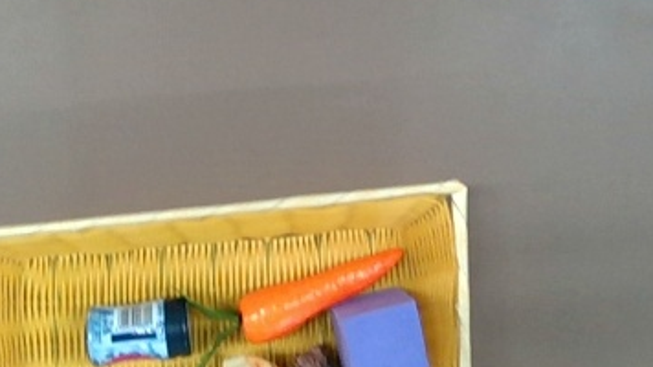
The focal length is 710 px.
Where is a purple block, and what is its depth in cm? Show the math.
Location: (378, 323)
Edge pixels: (340, 352), (420, 332)
Apparent size = sqrt((420 - 340)^2 + (352 - 332)^2) = 82 px
True size ≈ 6.2 cm
Distance from the camera = focal length * true size / apparent size = 710 * 6.2 / 82 = 53.7 cm
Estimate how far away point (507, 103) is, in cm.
58.8
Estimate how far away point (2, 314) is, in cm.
56.7
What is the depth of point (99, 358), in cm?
54.4
